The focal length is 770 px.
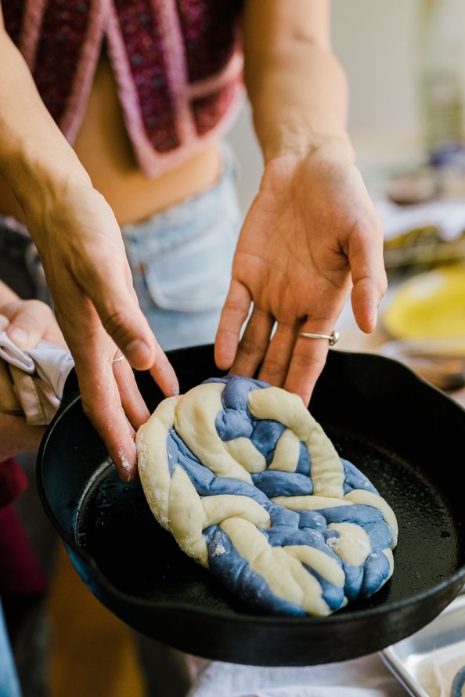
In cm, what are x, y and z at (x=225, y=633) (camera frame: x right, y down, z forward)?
(0, 19, 50)

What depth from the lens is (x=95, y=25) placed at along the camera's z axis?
0.94 meters

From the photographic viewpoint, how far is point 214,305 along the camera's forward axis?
1.18 m

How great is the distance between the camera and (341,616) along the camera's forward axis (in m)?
0.49

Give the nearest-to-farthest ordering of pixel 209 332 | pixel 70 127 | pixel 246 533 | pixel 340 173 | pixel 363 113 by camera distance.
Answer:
1. pixel 246 533
2. pixel 340 173
3. pixel 70 127
4. pixel 209 332
5. pixel 363 113

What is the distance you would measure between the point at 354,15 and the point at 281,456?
2.37 metres

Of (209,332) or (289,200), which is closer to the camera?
(289,200)

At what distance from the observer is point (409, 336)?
4.39 ft

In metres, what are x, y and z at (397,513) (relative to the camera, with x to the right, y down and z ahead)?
(0.15, 0.15, 0.71)

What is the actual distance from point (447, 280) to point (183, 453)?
960 mm

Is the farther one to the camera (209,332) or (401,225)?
(401,225)

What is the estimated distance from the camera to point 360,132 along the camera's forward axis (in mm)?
2815

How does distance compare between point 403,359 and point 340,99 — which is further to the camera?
point 403,359

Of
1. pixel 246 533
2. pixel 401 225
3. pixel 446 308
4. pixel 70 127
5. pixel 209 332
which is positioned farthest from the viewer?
pixel 401 225

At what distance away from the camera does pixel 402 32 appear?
2.70 meters

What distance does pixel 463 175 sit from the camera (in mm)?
1925

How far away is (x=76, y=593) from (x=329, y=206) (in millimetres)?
1590

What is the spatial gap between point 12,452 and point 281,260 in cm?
35

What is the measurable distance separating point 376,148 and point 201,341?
1.34 metres

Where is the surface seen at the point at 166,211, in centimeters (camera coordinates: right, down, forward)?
(-10, -20, 112)

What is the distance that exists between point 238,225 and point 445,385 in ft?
1.38

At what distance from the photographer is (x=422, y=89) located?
6.91ft

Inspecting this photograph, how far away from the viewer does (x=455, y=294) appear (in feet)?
4.82
